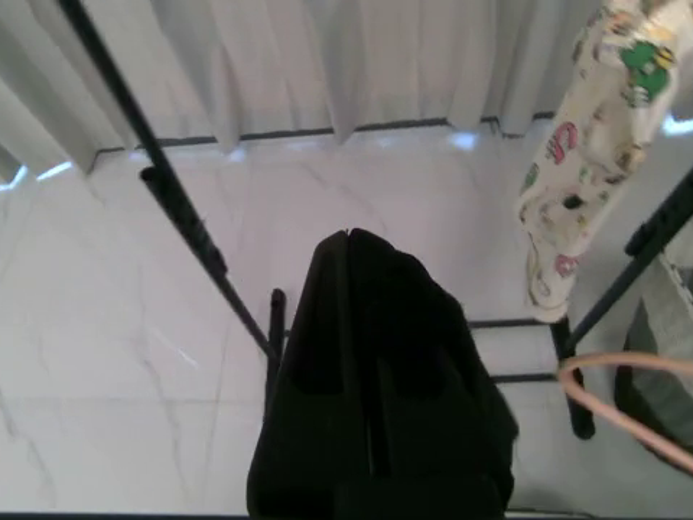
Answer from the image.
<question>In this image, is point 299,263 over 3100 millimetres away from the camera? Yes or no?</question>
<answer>no</answer>
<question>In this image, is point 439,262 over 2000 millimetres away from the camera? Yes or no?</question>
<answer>no</answer>
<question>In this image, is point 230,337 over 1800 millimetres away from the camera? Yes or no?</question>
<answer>no</answer>
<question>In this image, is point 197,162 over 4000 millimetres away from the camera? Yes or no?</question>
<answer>no</answer>
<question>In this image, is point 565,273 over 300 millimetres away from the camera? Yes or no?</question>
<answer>yes</answer>
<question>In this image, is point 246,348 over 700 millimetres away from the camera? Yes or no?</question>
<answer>yes</answer>
